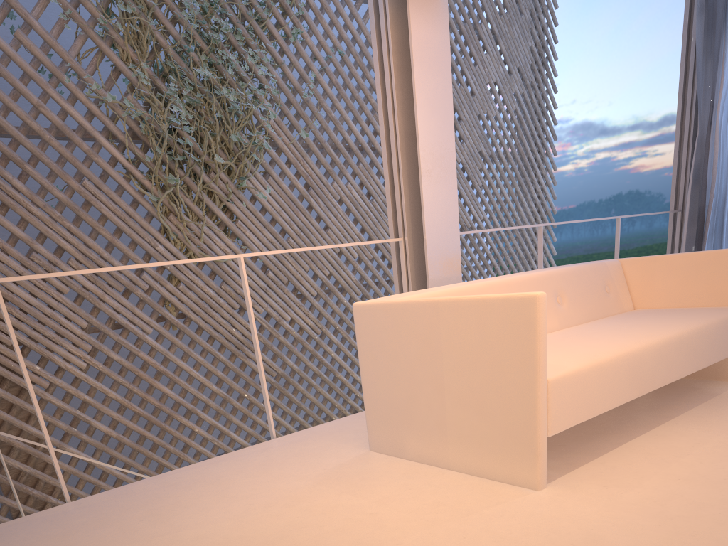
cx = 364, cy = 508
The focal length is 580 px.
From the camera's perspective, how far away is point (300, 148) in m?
3.18

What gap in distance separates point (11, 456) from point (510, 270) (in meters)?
4.06

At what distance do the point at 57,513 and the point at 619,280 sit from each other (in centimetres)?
166

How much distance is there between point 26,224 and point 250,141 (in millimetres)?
1199

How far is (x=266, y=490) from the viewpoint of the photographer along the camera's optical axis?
1271 mm

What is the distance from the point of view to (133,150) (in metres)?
2.58

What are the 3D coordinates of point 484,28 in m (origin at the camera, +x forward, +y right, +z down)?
(4.05, 0.83, -3.32)

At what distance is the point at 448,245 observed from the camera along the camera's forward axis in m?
1.80

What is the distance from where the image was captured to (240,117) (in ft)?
9.40

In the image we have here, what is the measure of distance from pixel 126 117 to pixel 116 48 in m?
0.28

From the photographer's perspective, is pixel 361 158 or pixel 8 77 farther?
pixel 361 158

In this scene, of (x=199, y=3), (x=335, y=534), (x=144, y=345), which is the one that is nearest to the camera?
(x=335, y=534)

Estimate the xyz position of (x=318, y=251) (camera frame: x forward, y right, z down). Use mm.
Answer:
(3395, -266, -1491)

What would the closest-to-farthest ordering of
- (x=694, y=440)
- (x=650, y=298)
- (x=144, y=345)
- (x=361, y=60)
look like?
(x=694, y=440) < (x=650, y=298) < (x=361, y=60) < (x=144, y=345)

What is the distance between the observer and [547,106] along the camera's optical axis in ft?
15.7

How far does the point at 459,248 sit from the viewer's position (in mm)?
1830

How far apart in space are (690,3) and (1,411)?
344 centimetres

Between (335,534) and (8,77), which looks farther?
(8,77)

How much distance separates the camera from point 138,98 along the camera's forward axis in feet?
8.39

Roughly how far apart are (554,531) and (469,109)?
4.28 meters

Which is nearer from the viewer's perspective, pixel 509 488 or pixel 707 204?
pixel 509 488

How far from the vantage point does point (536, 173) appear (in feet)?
15.9

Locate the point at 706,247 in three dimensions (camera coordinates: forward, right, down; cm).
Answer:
(282, 165, -126)
